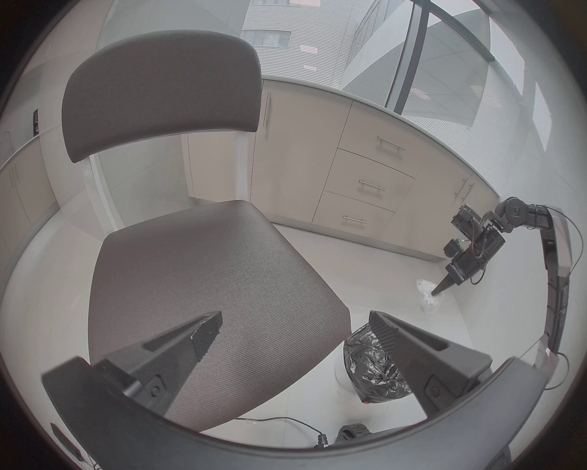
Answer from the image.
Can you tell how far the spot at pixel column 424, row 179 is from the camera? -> ~66.6 centimeters.
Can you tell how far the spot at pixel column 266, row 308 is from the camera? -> ~19.0 centimeters.
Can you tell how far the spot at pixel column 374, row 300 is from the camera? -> ~75.9 centimeters.
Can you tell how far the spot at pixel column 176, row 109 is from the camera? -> ~18.6 centimeters.
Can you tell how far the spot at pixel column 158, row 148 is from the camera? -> ~52.7 centimeters.
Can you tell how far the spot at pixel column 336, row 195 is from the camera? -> ~81.1 centimeters.
